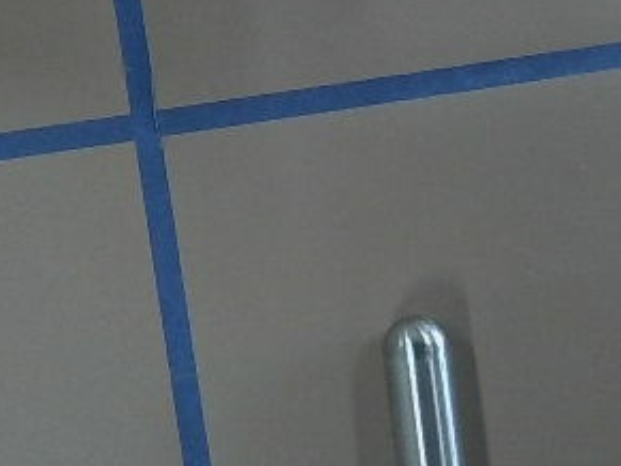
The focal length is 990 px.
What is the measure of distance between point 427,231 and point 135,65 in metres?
0.124

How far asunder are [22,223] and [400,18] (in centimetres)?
15.7

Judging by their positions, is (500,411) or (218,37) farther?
(500,411)

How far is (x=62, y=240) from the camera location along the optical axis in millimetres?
360

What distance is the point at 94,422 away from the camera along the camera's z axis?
36.7 centimetres

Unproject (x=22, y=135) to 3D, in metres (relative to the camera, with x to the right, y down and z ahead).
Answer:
(-0.104, -0.035, 0.354)

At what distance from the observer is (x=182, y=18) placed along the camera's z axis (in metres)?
0.355

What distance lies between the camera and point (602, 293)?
38.0 cm

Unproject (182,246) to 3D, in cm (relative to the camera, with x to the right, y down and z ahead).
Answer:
(-4.7, 0.5, 36.4)

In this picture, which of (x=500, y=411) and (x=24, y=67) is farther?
(x=500, y=411)

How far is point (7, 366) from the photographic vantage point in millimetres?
362

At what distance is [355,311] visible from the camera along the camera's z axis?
37.2cm

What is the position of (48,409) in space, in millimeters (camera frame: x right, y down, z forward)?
(-95, 64, 365)

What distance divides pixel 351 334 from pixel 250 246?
5.0cm

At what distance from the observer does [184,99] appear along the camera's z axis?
14.11 inches

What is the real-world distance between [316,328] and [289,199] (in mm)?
49

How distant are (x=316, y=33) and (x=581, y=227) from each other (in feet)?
0.404

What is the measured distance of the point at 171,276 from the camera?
365mm

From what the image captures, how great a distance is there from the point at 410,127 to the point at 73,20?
129 millimetres

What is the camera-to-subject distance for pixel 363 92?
36.5 cm
